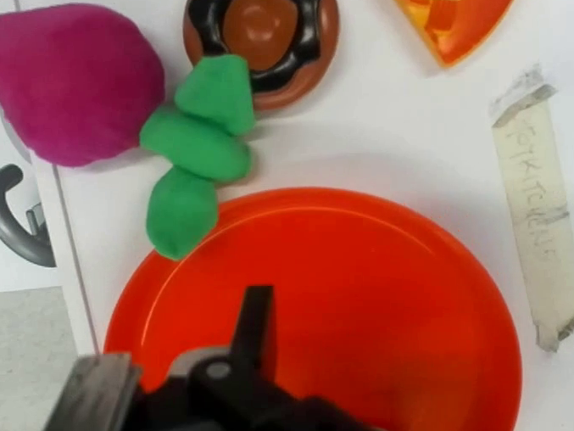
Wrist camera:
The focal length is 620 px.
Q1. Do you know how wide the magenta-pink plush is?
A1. 6 cm

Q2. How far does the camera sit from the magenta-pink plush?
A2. 22 cm

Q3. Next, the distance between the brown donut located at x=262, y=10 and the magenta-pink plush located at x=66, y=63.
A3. 7 cm

